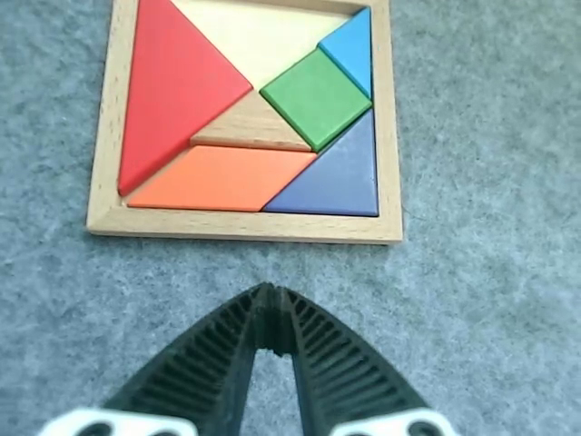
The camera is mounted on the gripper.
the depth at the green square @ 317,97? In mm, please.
178 mm
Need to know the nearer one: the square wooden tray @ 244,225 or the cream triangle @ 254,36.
the square wooden tray
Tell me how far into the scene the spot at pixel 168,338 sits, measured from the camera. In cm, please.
15.4 cm
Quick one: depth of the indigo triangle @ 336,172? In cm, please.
17.3 cm
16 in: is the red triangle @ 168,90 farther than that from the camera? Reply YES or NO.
NO
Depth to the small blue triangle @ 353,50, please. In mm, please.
187 mm
